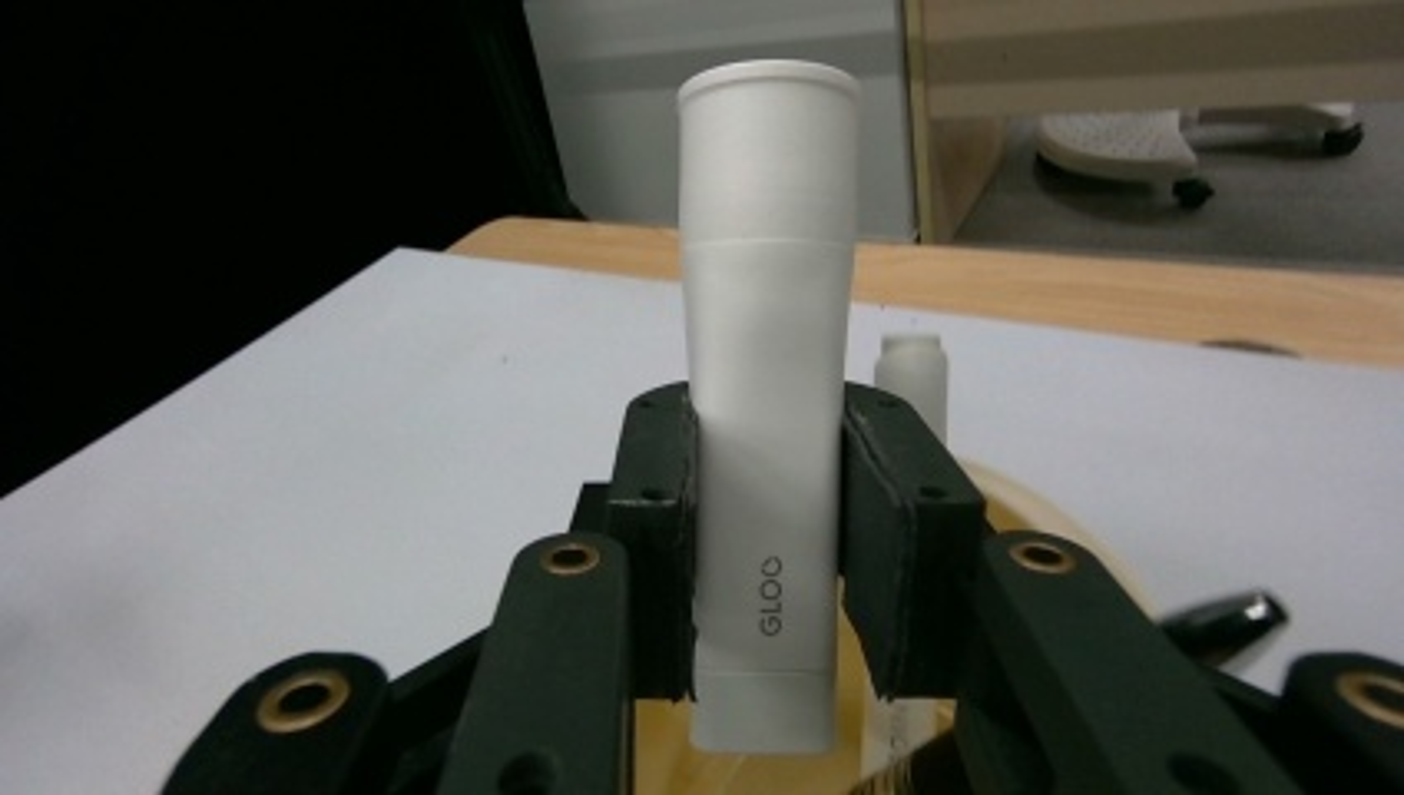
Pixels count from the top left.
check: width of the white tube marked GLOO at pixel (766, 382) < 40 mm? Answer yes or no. yes
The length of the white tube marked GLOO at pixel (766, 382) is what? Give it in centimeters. Around 8.4 cm long.
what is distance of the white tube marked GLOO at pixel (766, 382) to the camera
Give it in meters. Maybe 0.088 m.
